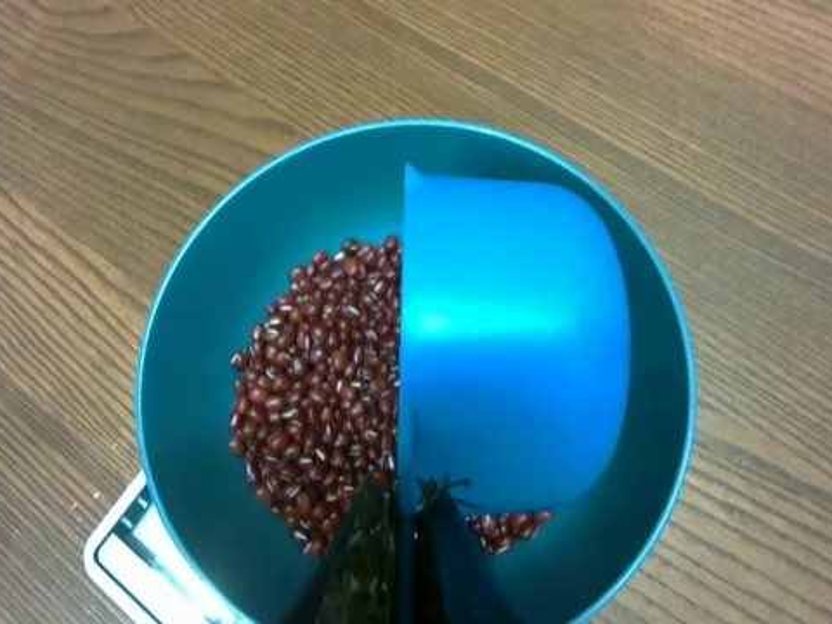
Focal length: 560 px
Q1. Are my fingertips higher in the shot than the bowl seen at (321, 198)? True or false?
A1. false

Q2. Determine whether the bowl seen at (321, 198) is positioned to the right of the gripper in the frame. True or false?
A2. false

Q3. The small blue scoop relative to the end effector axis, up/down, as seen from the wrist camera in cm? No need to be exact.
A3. 3 cm up

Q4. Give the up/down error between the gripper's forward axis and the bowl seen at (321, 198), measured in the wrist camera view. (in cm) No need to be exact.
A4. 2 cm up

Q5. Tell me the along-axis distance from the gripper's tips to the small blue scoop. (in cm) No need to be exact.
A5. 3 cm

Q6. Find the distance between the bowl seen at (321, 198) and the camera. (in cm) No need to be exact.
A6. 21 cm

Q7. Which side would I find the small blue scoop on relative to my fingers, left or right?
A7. right

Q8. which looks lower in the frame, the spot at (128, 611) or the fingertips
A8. the spot at (128, 611)

